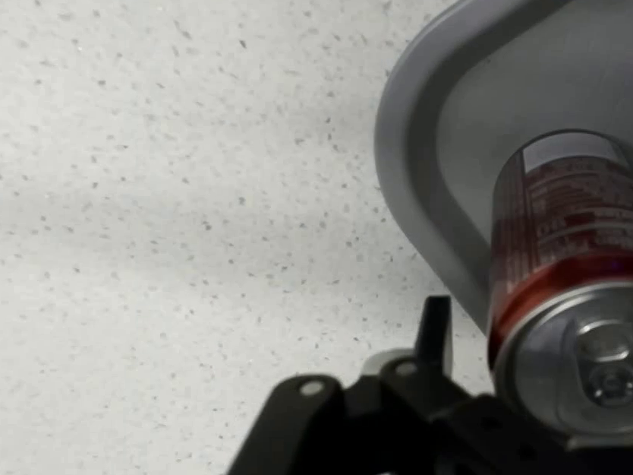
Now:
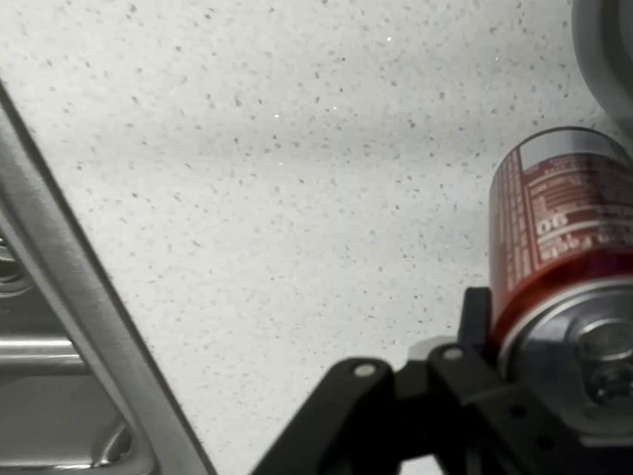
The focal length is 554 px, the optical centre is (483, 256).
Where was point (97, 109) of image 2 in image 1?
out of view
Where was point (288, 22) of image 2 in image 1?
[58, 98]
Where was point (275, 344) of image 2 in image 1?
[46, 443]
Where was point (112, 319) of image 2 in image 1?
out of view
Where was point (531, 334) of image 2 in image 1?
moved
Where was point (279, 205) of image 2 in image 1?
[50, 292]
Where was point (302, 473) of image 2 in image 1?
on the gripper
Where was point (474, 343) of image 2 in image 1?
on the gripper
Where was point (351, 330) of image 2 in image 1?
[139, 438]
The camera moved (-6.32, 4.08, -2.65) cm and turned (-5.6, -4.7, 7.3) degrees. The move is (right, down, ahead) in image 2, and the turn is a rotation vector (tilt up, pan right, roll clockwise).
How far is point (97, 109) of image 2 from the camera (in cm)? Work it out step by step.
Match in image 1: out of view, so can't triangulate
Estimated depth ~ 26.0 cm
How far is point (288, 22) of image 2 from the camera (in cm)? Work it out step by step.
Match in image 1: (58, 98)
Lens distortion: small
Corrected for the turn = (58, 98) rotated by (5.6, 4.7, -7.3) degrees = (97, 101)
Parallax in x = 97 - 288 = -191 px
Pixels from centre = 97 - 483 = -386 px
Depth = (focal length * move right - pixels from centre * move ahead) / parallax = (554 * (-6.32) - (-386) * (-2.65)) / (-191) = (-3501.28 - 1022.9) / (-191) = -4524.18 / (-191) = 23.7 cm
